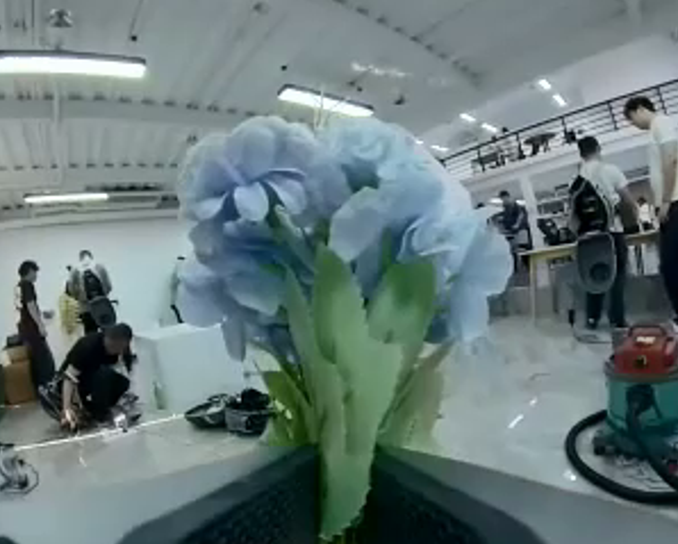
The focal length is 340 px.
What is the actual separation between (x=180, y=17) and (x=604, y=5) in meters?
3.74

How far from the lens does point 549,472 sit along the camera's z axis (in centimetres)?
104.6

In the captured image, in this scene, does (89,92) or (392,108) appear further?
(392,108)

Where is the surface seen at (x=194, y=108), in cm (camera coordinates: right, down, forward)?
(-159.2, -181.7, 344.9)

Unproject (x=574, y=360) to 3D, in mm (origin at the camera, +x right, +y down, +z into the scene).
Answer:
(1583, 592, 2015)

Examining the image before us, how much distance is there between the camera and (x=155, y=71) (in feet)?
8.72

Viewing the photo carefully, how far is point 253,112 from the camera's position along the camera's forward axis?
3.86 metres

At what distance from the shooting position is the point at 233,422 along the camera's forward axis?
1.91 metres

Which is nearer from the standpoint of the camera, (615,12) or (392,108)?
(615,12)

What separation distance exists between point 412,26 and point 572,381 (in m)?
3.08

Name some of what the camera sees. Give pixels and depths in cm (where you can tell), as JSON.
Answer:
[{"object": "blooms", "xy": [331, 235]}, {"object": "red vacuum cleaner", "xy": [649, 394], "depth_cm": 87.5}]

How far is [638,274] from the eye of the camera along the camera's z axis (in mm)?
2851

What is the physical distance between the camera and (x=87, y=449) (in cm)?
184.9

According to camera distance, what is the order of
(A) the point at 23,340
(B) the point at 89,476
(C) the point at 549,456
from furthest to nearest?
(A) the point at 23,340, (B) the point at 89,476, (C) the point at 549,456

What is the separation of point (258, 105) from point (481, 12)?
2518 mm

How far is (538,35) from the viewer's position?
286.8cm

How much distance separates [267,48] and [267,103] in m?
1.00

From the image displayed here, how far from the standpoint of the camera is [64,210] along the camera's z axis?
14.957ft
